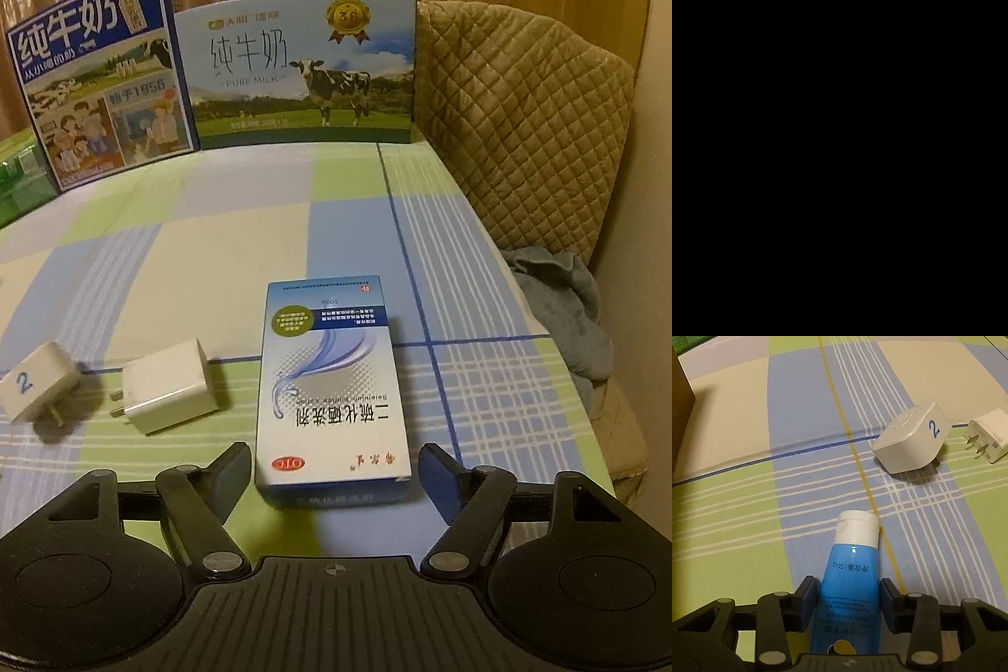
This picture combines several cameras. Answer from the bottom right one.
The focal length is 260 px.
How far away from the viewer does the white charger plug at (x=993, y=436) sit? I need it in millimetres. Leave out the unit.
198

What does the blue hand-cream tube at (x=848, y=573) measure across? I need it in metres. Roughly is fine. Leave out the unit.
0.03

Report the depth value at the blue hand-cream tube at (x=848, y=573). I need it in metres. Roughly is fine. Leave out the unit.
0.14

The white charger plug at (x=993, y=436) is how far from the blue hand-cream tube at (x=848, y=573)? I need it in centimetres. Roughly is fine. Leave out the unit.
18

